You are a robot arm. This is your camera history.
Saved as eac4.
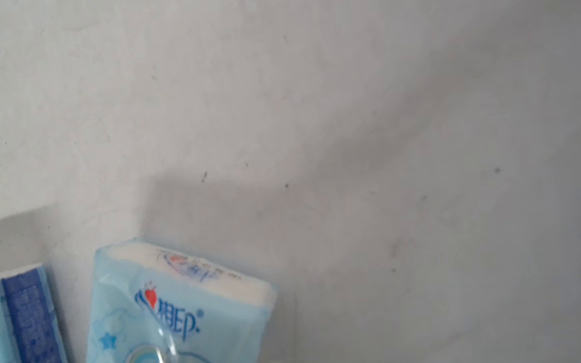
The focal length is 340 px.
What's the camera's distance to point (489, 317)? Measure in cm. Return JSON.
{"value_cm": 10}
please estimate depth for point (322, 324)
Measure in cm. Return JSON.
{"value_cm": 10}
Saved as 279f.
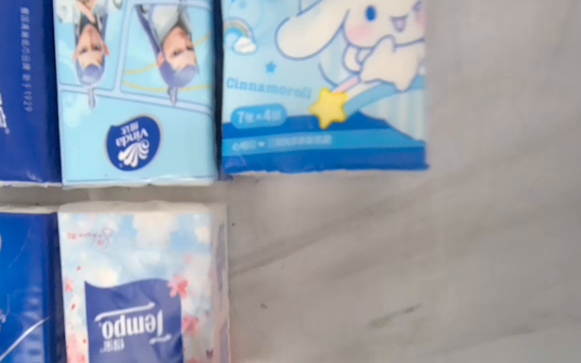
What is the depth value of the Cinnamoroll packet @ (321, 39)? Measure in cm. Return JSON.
{"value_cm": 9}
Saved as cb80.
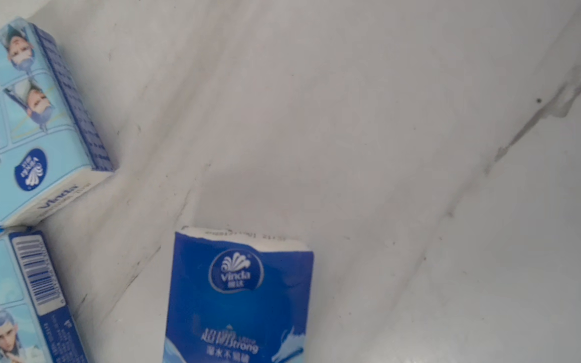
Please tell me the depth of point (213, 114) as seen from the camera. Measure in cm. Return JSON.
{"value_cm": 15}
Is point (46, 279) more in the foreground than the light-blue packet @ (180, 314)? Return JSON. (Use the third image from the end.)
{"value": false}
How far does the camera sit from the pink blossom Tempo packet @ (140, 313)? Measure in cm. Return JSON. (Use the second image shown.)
{"value_cm": 9}
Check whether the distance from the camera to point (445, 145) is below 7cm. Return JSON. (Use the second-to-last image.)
{"value": false}
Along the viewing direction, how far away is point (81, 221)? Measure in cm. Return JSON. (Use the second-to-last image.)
{"value_cm": 9}
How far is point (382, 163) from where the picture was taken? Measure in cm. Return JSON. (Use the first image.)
{"value_cm": 10}
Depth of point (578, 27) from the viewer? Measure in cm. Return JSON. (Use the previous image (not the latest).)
{"value_cm": 11}
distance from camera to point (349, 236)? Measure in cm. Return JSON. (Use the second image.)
{"value_cm": 12}
